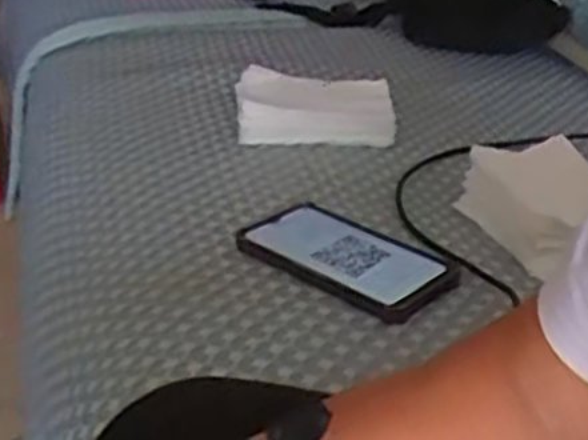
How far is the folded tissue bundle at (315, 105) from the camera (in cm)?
92.0
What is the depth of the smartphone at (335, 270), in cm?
68.0
